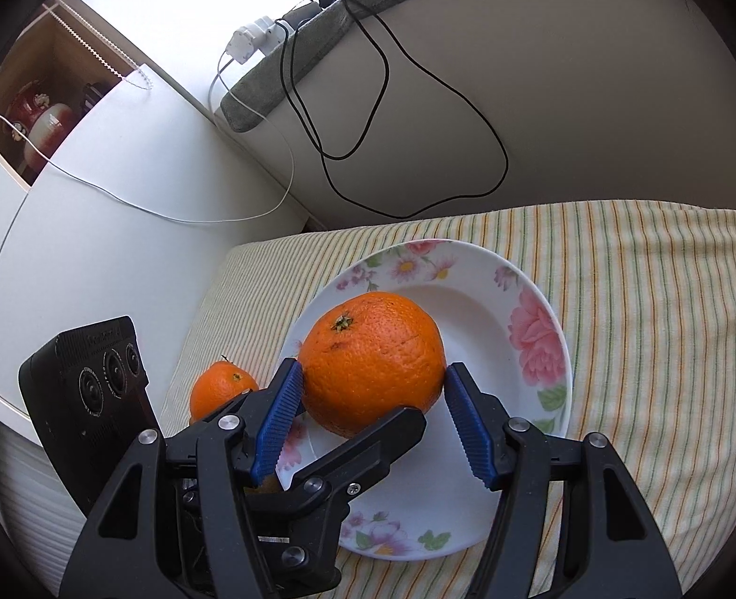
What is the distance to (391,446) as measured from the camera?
91 millimetres

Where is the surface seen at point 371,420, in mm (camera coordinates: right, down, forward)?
(1, 44, 99)

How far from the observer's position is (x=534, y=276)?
0.488 ft

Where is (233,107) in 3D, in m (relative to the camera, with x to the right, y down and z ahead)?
(-0.221, -0.310, 0.361)

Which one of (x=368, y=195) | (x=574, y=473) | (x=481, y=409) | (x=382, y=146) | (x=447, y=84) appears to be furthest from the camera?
(x=368, y=195)

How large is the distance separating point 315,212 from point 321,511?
58.0 centimetres

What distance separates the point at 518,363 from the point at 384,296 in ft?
0.23

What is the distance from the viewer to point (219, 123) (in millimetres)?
408

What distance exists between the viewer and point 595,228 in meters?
0.13

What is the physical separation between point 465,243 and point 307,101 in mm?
327

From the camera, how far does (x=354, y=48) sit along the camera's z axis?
9.34 inches

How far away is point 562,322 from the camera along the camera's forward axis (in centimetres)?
12.8

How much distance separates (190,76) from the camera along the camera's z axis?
33.7 centimetres

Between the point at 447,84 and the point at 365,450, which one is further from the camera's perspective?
the point at 447,84

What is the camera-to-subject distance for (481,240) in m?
0.18

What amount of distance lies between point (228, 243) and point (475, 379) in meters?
0.47

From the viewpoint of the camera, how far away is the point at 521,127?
266 millimetres

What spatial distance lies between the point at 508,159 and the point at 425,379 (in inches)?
13.47

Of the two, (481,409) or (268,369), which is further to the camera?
(268,369)

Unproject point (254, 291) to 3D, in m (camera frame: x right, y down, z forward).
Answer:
(-0.135, -0.009, 0.328)

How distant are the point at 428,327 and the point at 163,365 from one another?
0.46 metres

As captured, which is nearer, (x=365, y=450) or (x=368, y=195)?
(x=365, y=450)

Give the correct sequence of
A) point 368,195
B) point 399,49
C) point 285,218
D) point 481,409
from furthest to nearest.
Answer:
point 285,218, point 368,195, point 399,49, point 481,409
